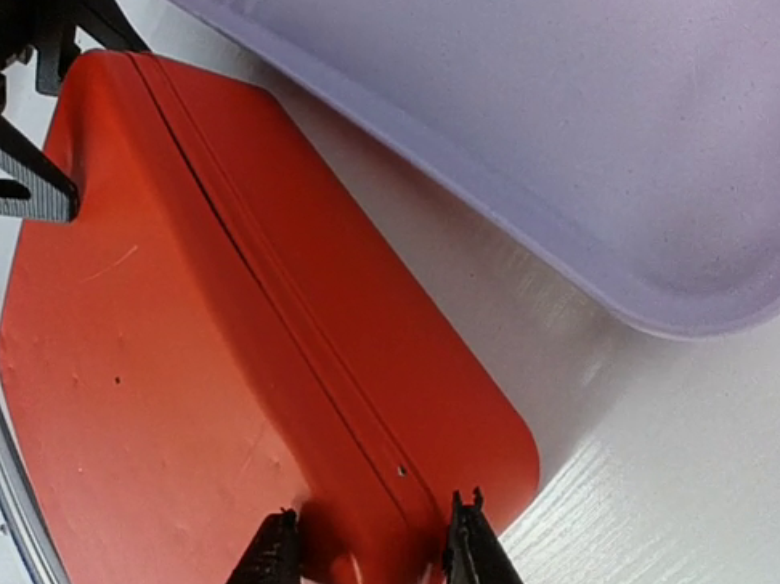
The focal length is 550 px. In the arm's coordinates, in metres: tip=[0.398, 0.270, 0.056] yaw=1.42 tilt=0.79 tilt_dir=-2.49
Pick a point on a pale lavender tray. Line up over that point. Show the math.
Pale lavender tray: at (644, 63)
Where the gripper would land: (370, 537)
Gap right in the picture ≈ 0.045 m
Gap up in the picture ≈ 0.100 m
Picture right, in the arm's axes = (cos(yaw), sin(yaw)) = (cos(1.42), sin(1.42)) = (0.150, 0.989)
Picture up, in the arm's axes = (-sin(yaw), cos(yaw)) = (-0.989, 0.150)
Move = gap right × picture right + gap up × picture up = 0.045 × (0.150, 0.989) + 0.100 × (-0.989, 0.150) = (-0.092, 0.060) m
Target = tip + move = (0.398, 0.270) + (-0.092, 0.060) = (0.306, 0.330) m
Length of the move = √((-0.092)² + 0.060²) = 0.110 m
Lined up to begin with (within 0.02 m)? 0.110 ≥ 0.02, so no
